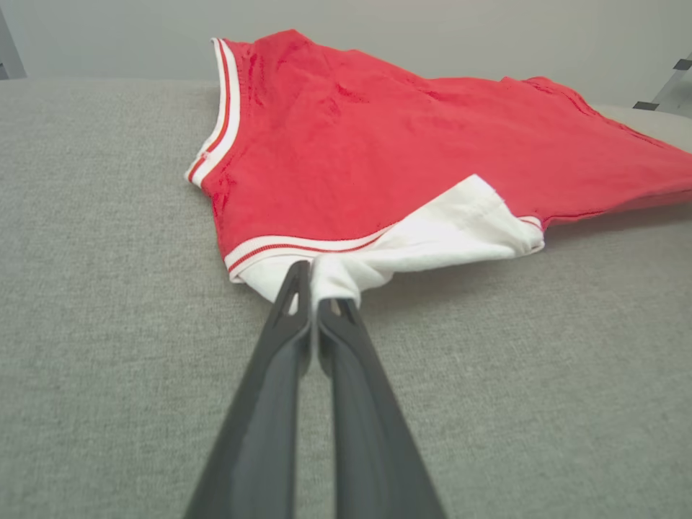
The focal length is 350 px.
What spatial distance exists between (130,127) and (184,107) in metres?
0.050

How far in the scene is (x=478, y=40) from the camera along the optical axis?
1.925 ft

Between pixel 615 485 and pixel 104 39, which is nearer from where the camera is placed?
pixel 615 485

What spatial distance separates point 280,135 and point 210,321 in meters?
0.147

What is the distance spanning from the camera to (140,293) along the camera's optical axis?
15.8 cm

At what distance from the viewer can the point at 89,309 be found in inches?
5.80

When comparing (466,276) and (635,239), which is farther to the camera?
(635,239)

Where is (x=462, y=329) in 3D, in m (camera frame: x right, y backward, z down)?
(0.058, -0.186, 0.035)

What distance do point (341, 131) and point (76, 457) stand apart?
244mm

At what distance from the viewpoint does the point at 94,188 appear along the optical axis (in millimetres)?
191

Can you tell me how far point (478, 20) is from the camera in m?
0.564

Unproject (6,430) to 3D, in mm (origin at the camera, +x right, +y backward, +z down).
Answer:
(-127, -114, 65)

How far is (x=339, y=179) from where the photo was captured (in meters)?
0.228

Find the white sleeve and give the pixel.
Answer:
(416,234)

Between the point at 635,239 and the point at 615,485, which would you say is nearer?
the point at 615,485

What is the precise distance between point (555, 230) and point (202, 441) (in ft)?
0.811

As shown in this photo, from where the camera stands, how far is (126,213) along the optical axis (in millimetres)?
185

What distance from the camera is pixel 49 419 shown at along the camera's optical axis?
0.120 metres
